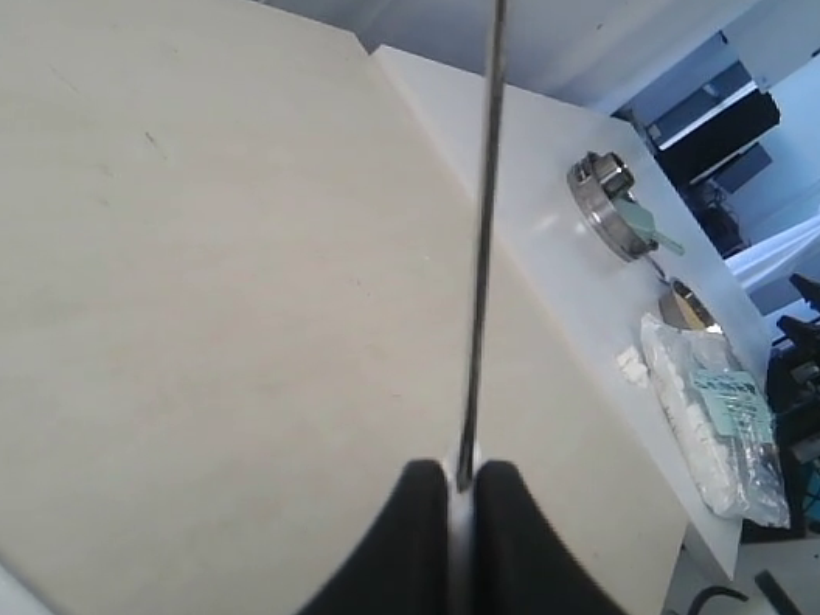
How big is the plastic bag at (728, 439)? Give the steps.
Actual size ~ 27.7 cm
Edge pixels: (683, 330), (765, 526)
Apparent size = sqrt((765 - 683)**2 + (526 - 330)**2) = 212 px
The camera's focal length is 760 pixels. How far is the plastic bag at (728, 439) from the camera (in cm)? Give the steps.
Depth = focal length * actual size / apparent size = 760 * 27.7 / 212 = 99.3 cm
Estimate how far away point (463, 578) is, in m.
0.109
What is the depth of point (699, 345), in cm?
110.5
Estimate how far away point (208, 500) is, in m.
0.384
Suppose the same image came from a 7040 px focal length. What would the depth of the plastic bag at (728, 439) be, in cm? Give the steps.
Depth = focal length * actual size / apparent size = 7040 * 27.7 / 212 = 919.8 cm
